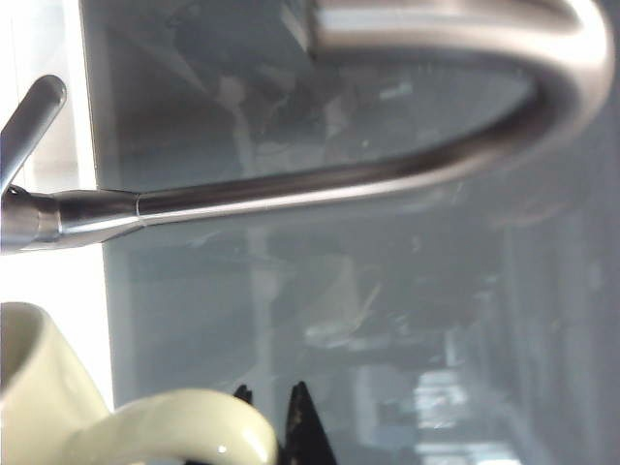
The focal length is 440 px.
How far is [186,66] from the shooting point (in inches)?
14.52

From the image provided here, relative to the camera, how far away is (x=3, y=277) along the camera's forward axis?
35.0cm

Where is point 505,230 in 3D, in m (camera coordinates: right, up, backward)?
(0.141, 0.001, -0.330)

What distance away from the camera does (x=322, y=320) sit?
35.3 centimetres

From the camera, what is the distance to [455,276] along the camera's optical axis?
13.21 inches

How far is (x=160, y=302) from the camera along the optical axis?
37.7 centimetres

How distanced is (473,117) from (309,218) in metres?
0.144

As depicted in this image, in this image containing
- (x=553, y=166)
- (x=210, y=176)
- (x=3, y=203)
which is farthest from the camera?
(x=210, y=176)

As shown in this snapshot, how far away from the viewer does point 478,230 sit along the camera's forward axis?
33.2cm

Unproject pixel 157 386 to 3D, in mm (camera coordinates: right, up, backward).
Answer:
(-135, -132, -377)

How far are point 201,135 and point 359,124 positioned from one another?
13.1 cm

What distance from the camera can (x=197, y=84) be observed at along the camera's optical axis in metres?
0.368

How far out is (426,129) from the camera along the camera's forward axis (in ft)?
1.096

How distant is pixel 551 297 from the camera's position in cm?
32.7

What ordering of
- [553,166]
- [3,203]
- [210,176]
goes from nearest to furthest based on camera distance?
1. [3,203]
2. [553,166]
3. [210,176]

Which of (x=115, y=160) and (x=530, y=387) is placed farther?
(x=115, y=160)

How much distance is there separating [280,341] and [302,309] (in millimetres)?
33

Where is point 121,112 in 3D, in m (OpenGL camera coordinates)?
(-0.167, 0.102, -0.380)

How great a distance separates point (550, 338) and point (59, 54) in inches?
18.03

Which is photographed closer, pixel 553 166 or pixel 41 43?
pixel 553 166

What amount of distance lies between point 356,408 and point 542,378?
0.141m

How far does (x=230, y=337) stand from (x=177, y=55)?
0.239 m

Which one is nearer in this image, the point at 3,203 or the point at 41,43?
the point at 3,203
